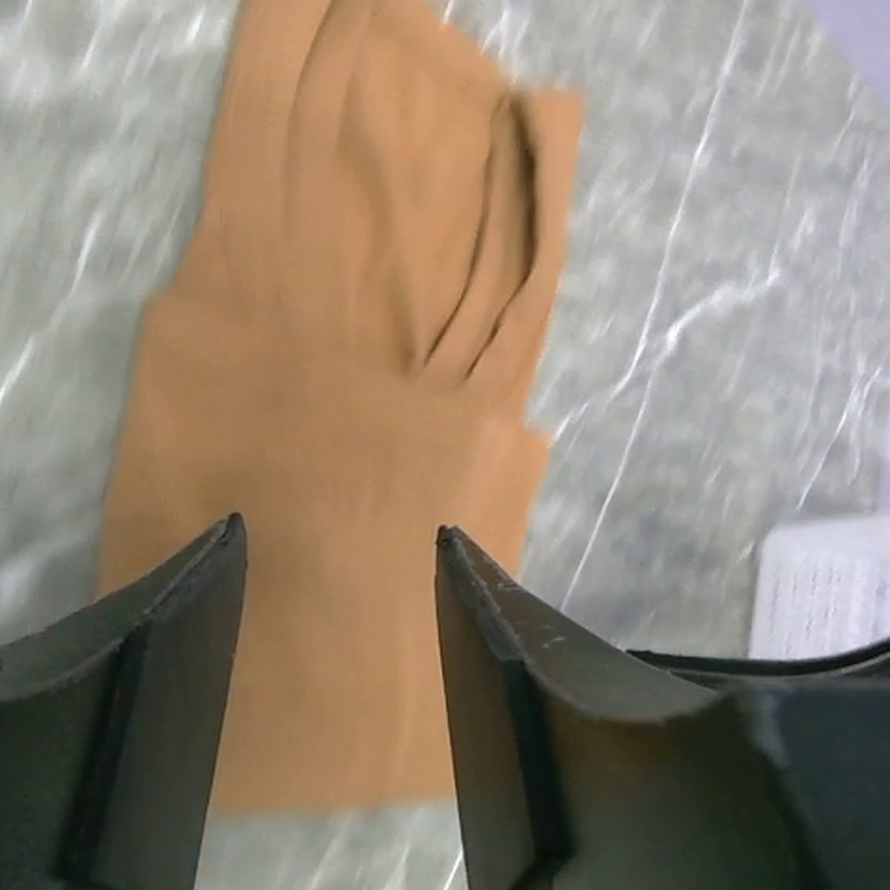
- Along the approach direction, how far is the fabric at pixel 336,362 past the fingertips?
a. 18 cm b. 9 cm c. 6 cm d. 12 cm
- d. 12 cm
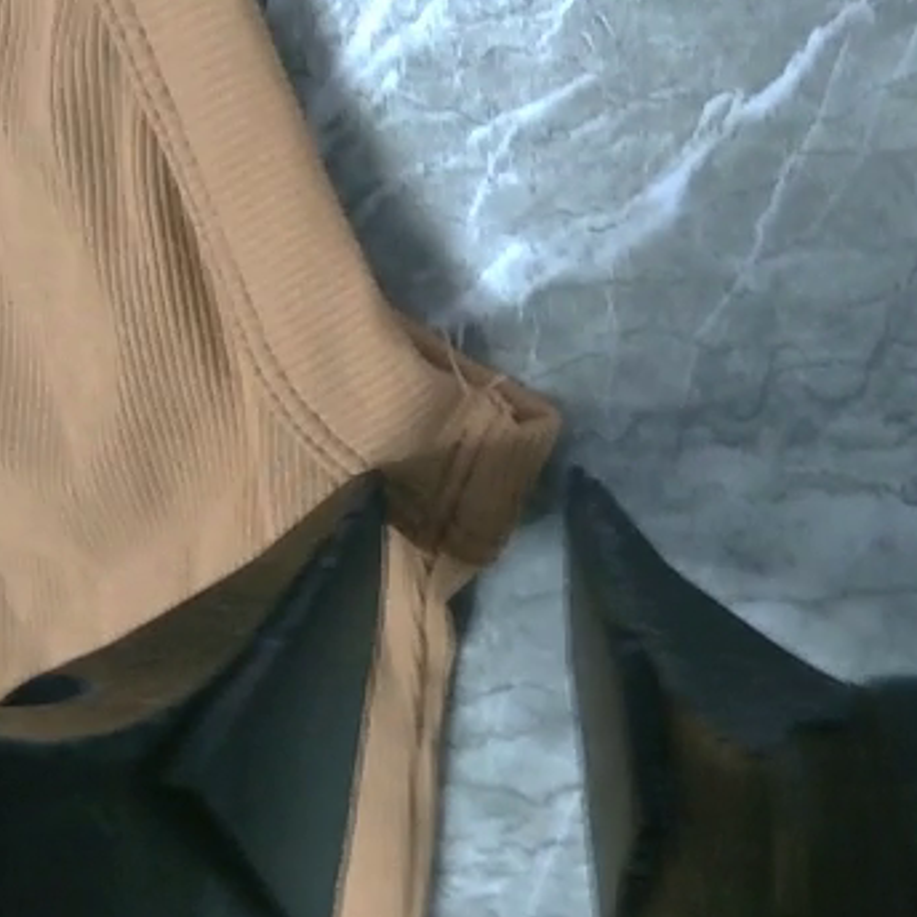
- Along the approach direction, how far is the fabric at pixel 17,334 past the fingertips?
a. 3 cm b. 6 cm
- a. 3 cm
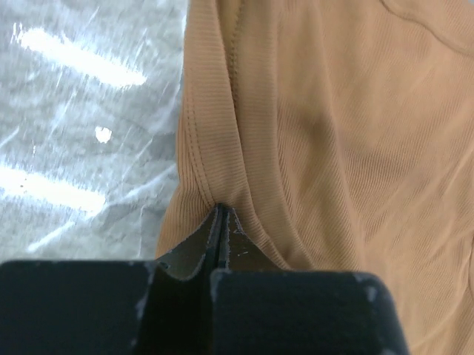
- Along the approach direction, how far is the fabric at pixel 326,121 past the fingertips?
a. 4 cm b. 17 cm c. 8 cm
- a. 4 cm
